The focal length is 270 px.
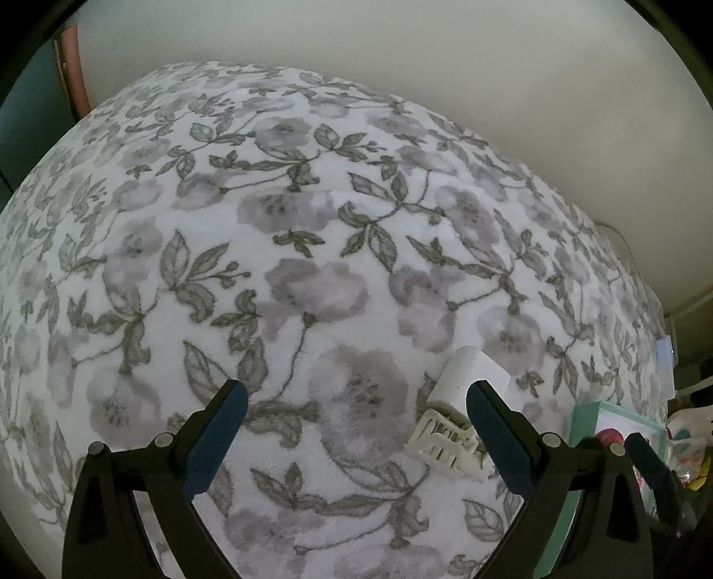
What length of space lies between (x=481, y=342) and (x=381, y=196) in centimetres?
14.4

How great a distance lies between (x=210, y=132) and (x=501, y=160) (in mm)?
365

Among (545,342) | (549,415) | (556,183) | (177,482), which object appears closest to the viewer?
(177,482)

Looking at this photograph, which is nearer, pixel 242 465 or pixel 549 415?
pixel 242 465

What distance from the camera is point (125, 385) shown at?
12.8 centimetres

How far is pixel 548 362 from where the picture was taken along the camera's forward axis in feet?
0.628

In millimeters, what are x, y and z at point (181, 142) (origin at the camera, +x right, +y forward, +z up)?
(-191, 216, 179)

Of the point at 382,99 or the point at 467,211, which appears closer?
the point at 467,211

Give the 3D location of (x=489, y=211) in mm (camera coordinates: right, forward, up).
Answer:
(136, 243, 96)

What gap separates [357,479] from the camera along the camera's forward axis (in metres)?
0.139

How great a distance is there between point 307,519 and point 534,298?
9.80 inches

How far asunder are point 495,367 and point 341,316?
105 mm

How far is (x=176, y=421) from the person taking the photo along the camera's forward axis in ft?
0.425

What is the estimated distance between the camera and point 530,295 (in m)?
0.212

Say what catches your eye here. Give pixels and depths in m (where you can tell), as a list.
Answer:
- white box [473, 372]: 0.149 m
- pale wall [490, 67]
- mint-green tray [584, 417]
- floral blanket [285, 250]: 0.186 m

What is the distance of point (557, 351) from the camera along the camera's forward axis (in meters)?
0.197

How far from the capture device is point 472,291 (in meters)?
0.200

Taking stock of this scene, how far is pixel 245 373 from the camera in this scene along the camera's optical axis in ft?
0.493
